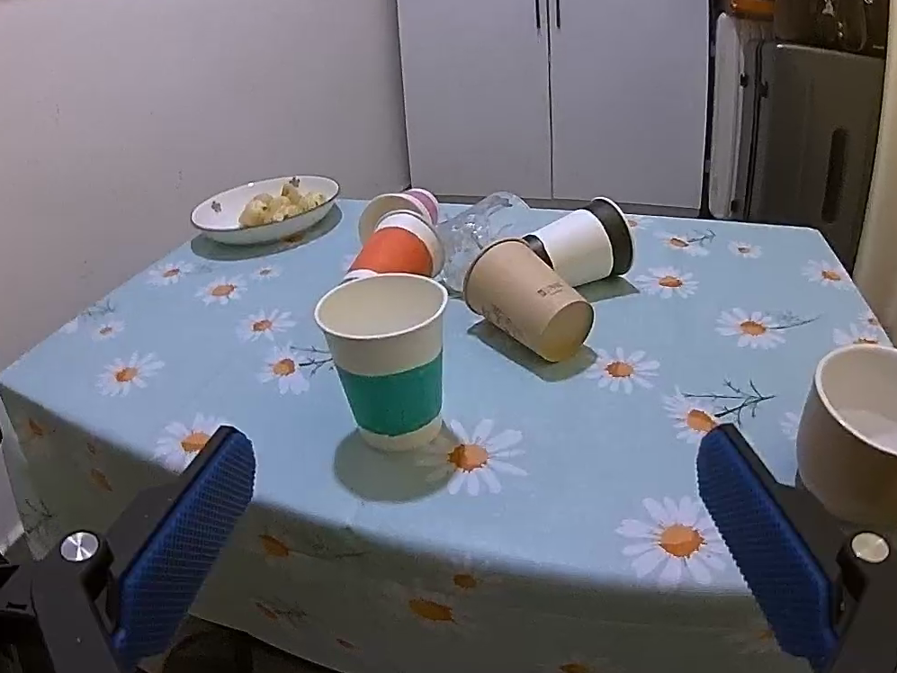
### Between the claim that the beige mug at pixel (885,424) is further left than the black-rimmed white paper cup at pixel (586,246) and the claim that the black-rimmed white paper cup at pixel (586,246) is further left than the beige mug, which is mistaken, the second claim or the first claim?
The first claim.

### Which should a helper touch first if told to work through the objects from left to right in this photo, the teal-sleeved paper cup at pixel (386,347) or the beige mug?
The teal-sleeved paper cup.

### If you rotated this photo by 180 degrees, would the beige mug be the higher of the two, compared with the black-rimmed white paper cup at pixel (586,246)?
Yes.

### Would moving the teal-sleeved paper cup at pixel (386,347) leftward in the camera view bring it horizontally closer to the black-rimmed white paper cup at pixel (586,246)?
No.

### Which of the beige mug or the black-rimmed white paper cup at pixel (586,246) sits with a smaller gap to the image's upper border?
The black-rimmed white paper cup.

